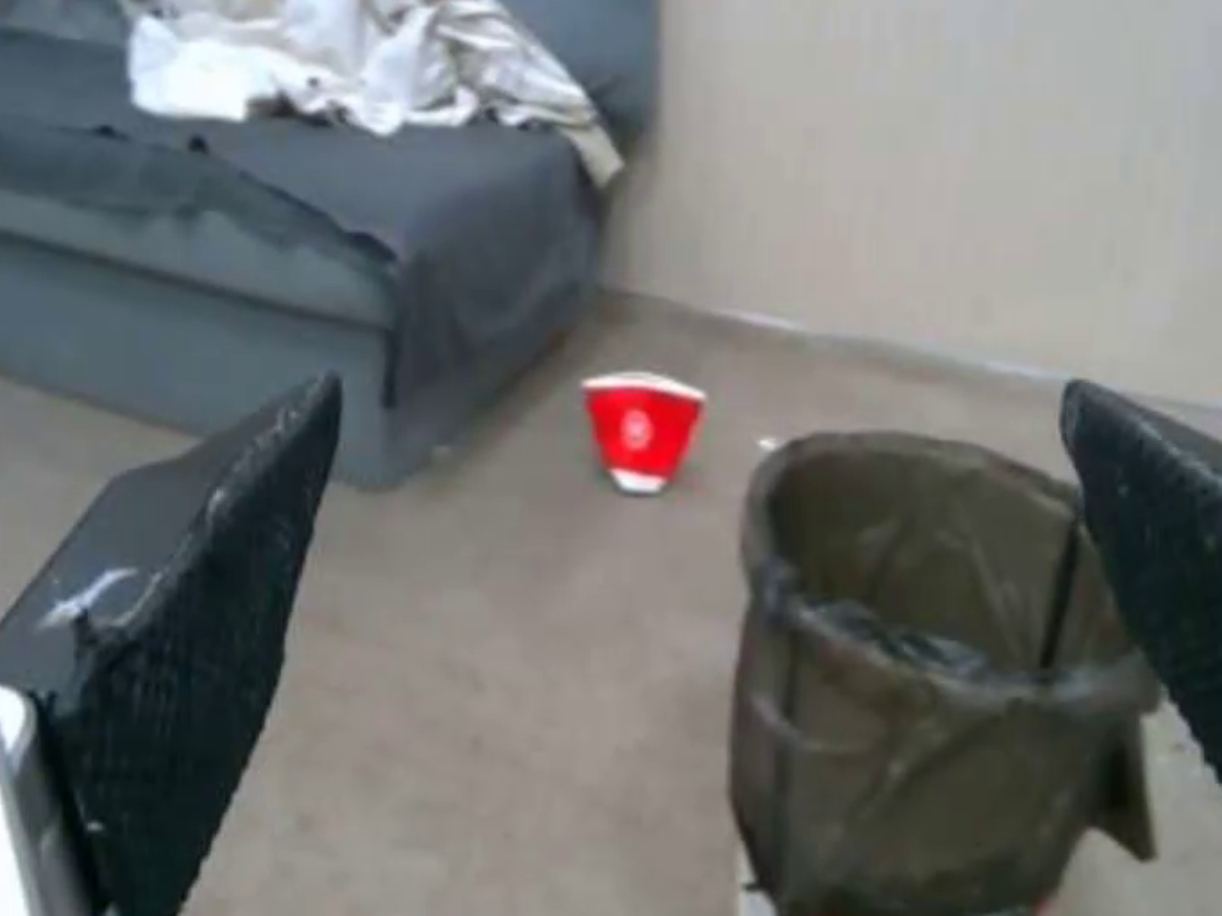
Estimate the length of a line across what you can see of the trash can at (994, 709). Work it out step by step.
True span ≈ 21.6 cm
Edge pixels: (733, 695), (1139, 718)
Span in the image = √((1139 - 733)² + (718 - 695)²) = 407 px
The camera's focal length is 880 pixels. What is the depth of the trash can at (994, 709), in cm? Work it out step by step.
Depth = focal length · true span / span in the image = 880 · 21.6 / 407 = 46.7 cm
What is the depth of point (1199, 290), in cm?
139.9
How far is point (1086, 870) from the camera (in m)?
0.679
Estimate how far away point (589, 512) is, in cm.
103.8
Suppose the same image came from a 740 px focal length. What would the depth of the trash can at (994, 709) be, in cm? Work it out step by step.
Depth = focal length · true span / span in the image = 740 · 21.6 / 407 = 39.3 cm
